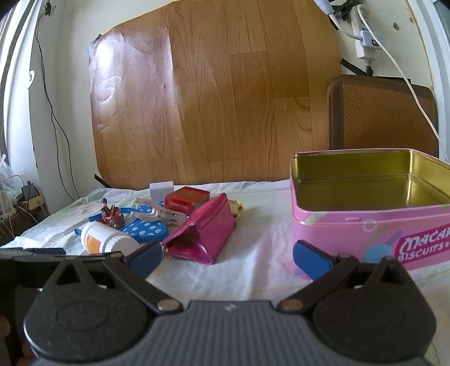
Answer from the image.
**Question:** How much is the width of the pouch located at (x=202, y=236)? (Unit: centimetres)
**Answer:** 5.4 centimetres.

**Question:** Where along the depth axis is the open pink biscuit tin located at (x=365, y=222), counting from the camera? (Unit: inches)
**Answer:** 5.6 inches.

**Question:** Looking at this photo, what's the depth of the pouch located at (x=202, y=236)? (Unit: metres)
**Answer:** 0.221 metres.

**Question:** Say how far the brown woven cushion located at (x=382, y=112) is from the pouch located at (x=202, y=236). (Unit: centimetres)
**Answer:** 48.8 centimetres.

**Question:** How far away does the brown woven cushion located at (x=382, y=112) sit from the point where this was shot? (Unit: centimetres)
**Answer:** 37.6 centimetres.

